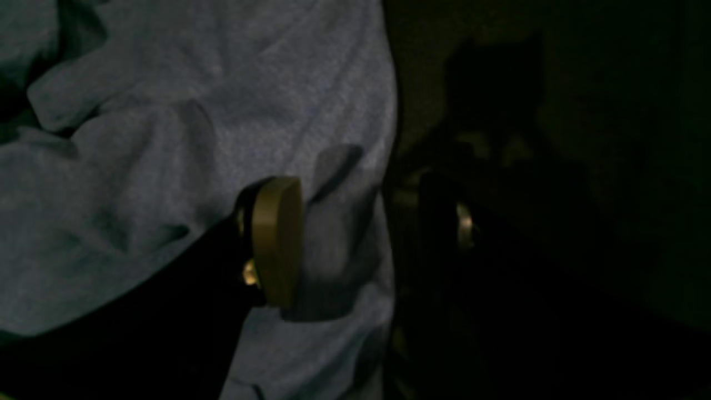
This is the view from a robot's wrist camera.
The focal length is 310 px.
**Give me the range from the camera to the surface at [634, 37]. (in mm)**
127mm

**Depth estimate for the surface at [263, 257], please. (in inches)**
3.1in

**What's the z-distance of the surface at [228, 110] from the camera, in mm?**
168mm

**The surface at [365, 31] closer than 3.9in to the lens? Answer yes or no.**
no

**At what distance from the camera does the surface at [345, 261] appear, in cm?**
13.3cm

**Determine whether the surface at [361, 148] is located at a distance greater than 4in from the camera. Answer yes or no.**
yes

